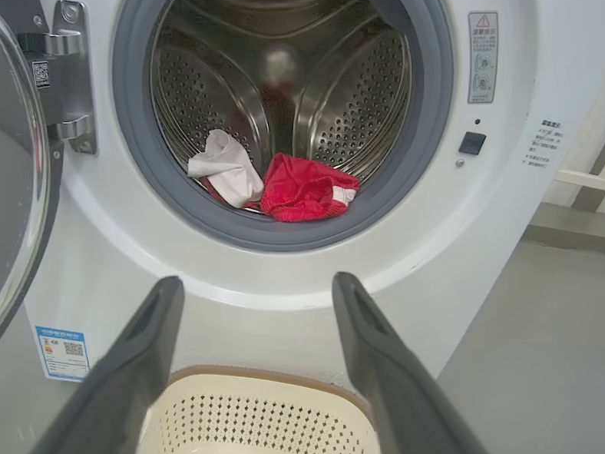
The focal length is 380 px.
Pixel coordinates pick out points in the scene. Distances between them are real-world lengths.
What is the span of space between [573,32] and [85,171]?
498 millimetres

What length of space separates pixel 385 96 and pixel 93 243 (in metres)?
0.572

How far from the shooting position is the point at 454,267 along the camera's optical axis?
1.532 feet

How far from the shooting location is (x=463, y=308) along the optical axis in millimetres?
502

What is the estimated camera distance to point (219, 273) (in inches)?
18.61

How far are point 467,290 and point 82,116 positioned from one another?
490mm

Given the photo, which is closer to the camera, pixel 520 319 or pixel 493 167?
pixel 493 167

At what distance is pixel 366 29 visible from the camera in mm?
655

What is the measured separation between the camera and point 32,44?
28.5cm

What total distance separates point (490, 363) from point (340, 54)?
702mm

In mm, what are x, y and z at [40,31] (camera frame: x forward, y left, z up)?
(289, 214, 161)

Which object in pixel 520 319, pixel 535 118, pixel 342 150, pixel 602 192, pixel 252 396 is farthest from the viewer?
pixel 602 192

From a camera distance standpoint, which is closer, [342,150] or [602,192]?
[342,150]

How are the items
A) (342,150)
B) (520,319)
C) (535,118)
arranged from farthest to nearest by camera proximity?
(520,319) → (342,150) → (535,118)

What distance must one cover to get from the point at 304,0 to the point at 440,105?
36.2cm

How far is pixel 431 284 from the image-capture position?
1.564 feet

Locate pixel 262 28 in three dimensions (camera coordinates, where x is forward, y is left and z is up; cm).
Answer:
(64.9, 6.9, 33.9)

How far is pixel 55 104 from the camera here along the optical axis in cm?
32.1

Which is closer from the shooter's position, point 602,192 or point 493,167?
point 493,167

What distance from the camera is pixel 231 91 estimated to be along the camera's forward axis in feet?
2.347

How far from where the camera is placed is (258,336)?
0.506 m

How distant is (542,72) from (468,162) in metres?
0.103

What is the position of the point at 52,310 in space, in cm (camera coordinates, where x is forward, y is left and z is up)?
(46.5, 33.6, -11.3)
